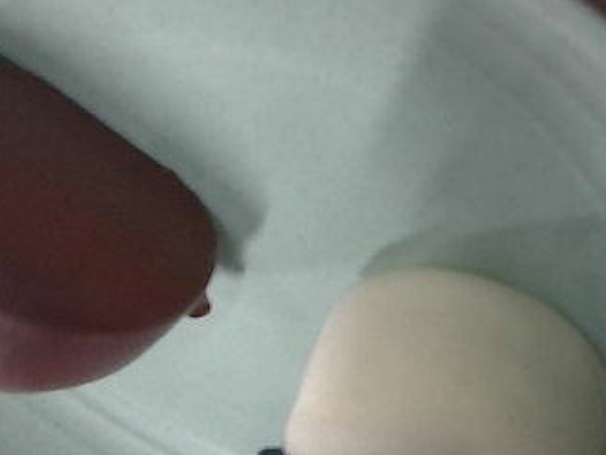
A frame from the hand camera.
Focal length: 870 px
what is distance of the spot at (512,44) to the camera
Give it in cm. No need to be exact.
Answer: I'd estimate 11 centimetres.
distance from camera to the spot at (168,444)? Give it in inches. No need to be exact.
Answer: It's roughly 9 inches from the lens.
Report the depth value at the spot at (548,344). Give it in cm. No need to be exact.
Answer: 14 centimetres from the camera.
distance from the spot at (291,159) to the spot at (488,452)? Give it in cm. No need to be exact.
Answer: Around 6 centimetres.
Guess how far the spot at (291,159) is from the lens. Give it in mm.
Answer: It's about 144 millimetres away.
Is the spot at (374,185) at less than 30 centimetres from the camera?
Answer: yes
